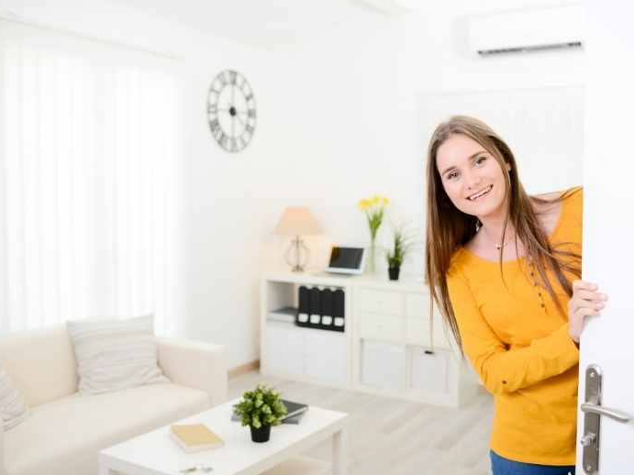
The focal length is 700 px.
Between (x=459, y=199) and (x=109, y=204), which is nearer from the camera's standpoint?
(x=459, y=199)

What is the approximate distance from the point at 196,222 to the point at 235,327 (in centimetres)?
90

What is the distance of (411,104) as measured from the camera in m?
5.00

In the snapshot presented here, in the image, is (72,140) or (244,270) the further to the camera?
(244,270)

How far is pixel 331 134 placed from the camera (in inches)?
214

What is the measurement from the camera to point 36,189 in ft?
12.5

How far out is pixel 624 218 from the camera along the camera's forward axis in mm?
1257

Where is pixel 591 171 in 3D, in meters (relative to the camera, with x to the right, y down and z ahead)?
(0.51, -0.12, 1.30)

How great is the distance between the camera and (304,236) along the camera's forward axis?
219 inches

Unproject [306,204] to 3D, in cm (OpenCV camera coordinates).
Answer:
(-8, -27, 559)

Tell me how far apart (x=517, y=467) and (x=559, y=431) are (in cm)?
14

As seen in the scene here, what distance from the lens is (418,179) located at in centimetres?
498

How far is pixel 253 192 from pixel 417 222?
1.28m

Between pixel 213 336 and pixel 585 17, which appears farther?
pixel 213 336

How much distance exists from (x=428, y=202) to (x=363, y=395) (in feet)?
10.7

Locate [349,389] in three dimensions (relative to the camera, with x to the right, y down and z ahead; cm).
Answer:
(22, 106, 488)

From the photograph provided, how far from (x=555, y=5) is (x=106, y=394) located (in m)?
3.42

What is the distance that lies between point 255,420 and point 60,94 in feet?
7.38

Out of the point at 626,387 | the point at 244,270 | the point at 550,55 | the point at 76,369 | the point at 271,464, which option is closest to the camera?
the point at 626,387

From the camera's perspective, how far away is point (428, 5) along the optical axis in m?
4.81

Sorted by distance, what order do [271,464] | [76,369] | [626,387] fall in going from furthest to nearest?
[76,369] → [271,464] → [626,387]

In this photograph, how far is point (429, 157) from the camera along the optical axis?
1.63 meters

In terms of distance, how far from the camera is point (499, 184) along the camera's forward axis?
60.7 inches
